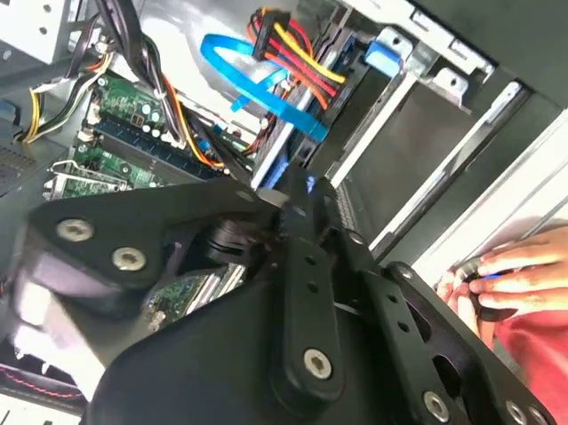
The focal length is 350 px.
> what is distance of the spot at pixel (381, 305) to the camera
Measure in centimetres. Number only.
9.0
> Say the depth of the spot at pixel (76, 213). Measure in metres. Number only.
0.075
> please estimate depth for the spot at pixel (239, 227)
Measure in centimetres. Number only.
11.1
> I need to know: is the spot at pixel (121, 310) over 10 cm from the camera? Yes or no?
No
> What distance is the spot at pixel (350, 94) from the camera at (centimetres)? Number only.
17.5
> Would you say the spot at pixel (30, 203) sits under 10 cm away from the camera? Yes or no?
No
